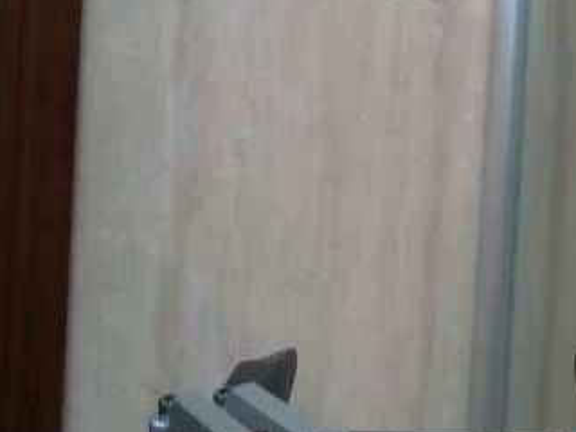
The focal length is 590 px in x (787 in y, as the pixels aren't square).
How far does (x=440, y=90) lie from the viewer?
2.281 feet

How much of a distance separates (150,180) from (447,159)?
35.4 centimetres

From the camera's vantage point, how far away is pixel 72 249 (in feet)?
1.727

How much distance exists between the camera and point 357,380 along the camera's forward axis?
2.168 feet

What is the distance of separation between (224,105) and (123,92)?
0.291ft

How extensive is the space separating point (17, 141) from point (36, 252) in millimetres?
65

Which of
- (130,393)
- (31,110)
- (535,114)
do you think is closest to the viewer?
(31,110)

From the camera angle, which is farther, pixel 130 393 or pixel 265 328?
pixel 265 328

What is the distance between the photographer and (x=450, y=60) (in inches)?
27.58

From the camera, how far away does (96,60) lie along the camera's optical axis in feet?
1.725

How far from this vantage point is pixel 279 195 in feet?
1.989

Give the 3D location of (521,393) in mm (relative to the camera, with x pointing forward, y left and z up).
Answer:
(701, -293, -167)

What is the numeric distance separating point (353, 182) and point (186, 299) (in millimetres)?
199

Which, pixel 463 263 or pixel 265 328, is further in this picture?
pixel 463 263

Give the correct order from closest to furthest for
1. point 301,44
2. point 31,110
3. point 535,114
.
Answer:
point 31,110 → point 301,44 → point 535,114

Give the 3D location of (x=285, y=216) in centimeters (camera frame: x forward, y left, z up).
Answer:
(61.1, -0.1, 0.1)

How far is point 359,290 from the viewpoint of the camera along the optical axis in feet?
2.151

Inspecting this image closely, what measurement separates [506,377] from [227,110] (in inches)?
16.76

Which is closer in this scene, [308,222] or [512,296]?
[308,222]

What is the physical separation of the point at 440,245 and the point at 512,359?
0.144m

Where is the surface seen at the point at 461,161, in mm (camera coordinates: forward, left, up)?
(716, -222, 53)

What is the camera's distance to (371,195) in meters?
0.656

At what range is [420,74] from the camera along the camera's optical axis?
0.681m
